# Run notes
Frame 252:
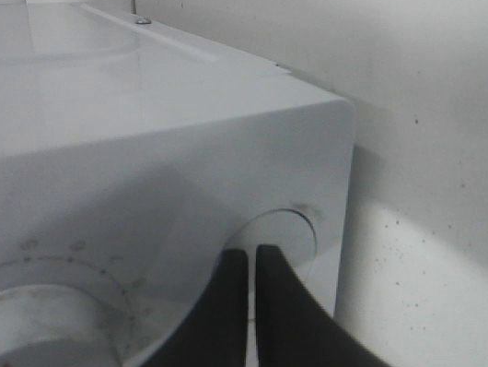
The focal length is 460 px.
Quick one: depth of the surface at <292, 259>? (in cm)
13.2 cm.
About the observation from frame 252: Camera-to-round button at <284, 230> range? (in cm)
12.6 cm.
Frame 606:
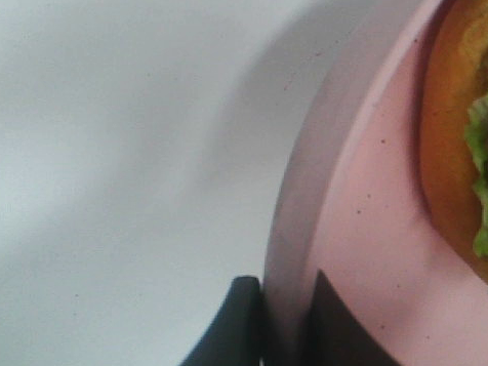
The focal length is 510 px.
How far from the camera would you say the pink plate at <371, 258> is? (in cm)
12.9 cm.
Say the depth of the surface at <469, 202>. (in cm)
12.4 cm.
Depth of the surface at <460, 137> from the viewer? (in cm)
12.0 cm.
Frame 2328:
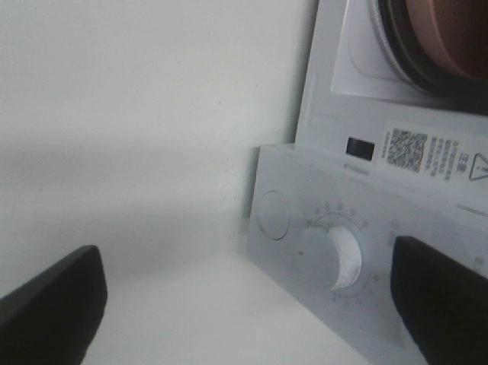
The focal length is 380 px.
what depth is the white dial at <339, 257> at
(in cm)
20.8 cm.
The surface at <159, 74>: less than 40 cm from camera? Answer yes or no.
Yes.
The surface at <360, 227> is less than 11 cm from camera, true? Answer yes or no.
No.
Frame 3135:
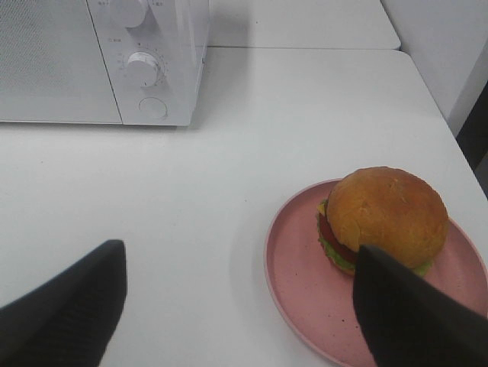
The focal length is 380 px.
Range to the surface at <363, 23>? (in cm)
75.0 cm.
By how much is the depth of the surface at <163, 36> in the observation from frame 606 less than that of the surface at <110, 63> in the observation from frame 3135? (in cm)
26.0 cm.
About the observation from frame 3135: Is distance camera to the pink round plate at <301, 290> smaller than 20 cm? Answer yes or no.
No.
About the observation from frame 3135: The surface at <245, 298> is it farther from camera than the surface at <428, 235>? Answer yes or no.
Yes.
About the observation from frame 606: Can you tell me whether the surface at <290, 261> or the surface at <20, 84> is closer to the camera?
The surface at <290, 261>.
